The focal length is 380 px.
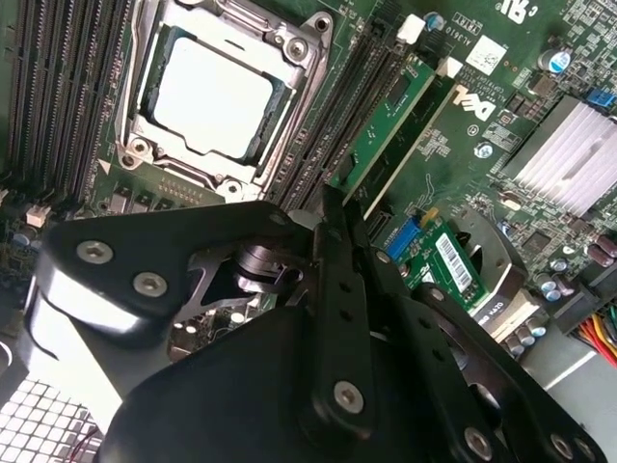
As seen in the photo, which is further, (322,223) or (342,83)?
(342,83)

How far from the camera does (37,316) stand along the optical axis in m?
0.076

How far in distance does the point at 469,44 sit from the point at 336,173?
7.6 cm

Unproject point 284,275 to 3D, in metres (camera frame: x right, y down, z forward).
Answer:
(-0.007, 0.014, 0.116)

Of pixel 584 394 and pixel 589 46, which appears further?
pixel 584 394

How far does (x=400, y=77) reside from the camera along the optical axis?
157 mm

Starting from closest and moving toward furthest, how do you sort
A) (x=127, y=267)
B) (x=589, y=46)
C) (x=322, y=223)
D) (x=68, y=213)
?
(x=127, y=267)
(x=322, y=223)
(x=589, y=46)
(x=68, y=213)

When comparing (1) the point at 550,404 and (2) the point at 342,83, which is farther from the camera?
(2) the point at 342,83

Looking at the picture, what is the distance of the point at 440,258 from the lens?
0.167 metres

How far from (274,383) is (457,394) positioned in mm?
37

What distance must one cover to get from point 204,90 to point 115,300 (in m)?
0.118

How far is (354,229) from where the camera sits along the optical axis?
5.62 inches

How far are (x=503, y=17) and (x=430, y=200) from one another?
0.275ft

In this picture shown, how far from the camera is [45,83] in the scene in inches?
6.51

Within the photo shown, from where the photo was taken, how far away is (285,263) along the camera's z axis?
0.114 m

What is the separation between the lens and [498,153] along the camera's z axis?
181mm

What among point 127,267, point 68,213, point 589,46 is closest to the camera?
point 127,267

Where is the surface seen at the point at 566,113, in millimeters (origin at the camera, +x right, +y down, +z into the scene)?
(111, -49, 161)

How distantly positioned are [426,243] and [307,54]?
100 mm

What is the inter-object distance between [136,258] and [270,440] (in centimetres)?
4.4

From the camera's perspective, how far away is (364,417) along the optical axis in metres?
0.062

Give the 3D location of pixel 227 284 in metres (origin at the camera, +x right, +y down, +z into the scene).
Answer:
(-0.023, 0.016, 0.108)

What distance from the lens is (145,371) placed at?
0.231 ft
